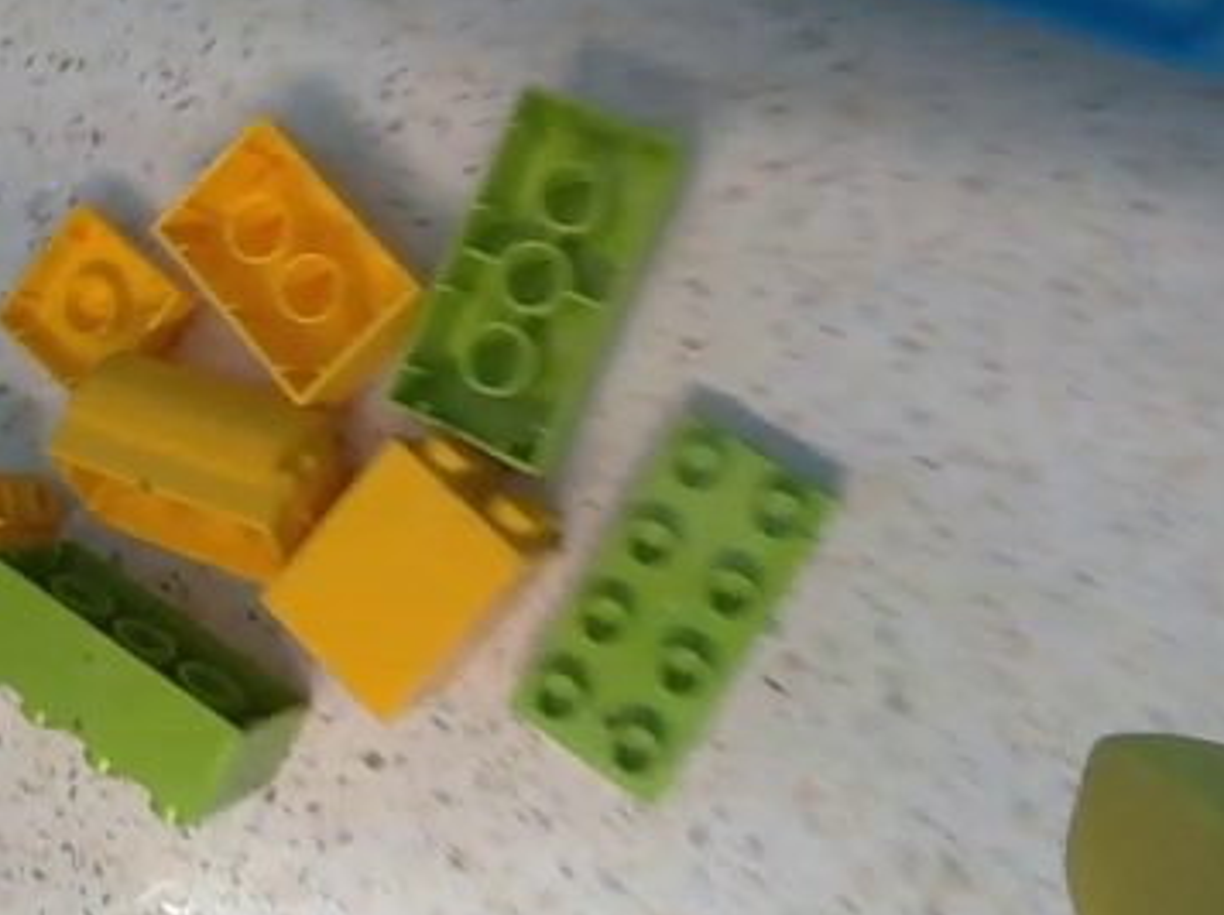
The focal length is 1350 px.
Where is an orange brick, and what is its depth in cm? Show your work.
Pixel: (289, 262)
Edge pixels: (205, 176), (380, 369)
Span in the image = sqrt((380 - 205)^2 + (369 - 176)^2) = 261 px
Real span ≈ 5.1 cm
Depth = focal length * real span / span in the image = 1350 * 5.1 / 261 = 26.4 cm
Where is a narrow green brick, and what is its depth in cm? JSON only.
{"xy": [132, 676], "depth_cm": 24.3}
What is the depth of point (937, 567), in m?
0.235
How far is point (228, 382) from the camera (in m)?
0.258
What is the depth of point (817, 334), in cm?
24.6
